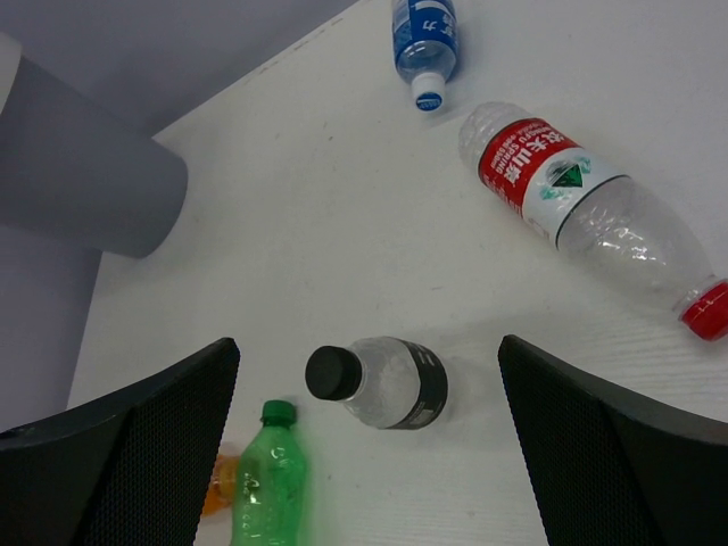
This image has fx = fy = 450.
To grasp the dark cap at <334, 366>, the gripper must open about 33mm.
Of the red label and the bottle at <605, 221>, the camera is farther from the red label.
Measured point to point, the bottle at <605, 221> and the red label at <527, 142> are 81mm apart.
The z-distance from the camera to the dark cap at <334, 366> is 260mm.
